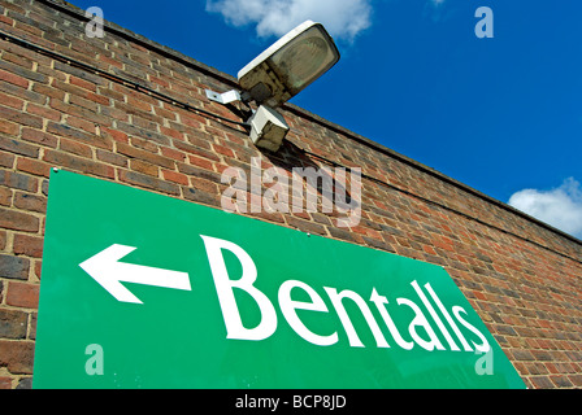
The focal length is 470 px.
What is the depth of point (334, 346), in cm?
265.5
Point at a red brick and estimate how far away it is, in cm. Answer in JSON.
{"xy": [39, 136], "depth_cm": 256.0}
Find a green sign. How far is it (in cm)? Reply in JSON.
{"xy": [240, 304], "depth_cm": 248.4}
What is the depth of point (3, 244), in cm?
208.4
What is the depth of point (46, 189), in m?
2.347
